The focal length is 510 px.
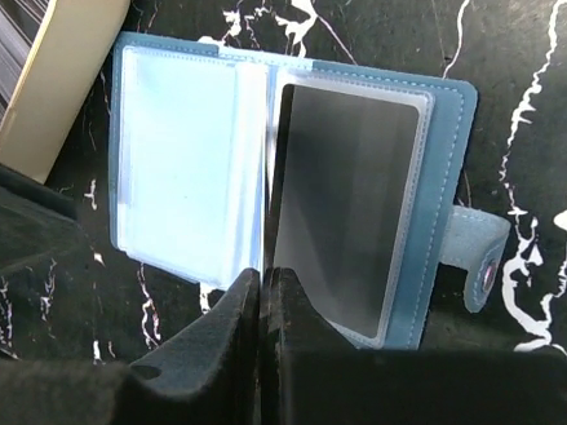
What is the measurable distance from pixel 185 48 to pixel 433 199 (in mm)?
118

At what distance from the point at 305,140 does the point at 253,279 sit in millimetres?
73

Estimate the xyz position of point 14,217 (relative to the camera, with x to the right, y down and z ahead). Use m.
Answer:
(-0.098, 0.002, 0.185)

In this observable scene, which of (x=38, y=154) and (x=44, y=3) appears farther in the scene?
(x=38, y=154)

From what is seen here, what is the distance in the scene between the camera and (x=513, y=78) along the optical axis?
0.16 meters

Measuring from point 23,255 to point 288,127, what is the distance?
4.38 inches

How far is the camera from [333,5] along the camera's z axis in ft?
0.59

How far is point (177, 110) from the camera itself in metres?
0.21

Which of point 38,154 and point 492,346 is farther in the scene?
point 38,154

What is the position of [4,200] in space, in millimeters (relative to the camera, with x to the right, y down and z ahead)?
(-99, -4, 181)

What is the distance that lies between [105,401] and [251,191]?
17.3 cm

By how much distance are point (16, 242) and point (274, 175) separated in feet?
0.33

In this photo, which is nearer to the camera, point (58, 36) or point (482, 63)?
point (482, 63)

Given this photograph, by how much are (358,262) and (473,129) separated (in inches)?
2.44

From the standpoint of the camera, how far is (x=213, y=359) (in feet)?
0.26

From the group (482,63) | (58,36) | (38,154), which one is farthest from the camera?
(38,154)

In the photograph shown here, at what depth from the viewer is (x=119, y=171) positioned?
9.27 inches

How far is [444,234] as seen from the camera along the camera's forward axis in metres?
0.17

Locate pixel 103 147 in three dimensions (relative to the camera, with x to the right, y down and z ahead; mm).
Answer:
(-88, -32, 249)

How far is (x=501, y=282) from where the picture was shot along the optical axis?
17.2 cm

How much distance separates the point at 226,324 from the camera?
97 millimetres

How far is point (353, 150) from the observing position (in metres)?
0.18

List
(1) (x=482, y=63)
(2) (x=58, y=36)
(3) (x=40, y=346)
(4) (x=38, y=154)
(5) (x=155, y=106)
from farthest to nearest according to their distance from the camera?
(3) (x=40, y=346) > (4) (x=38, y=154) > (5) (x=155, y=106) > (2) (x=58, y=36) > (1) (x=482, y=63)
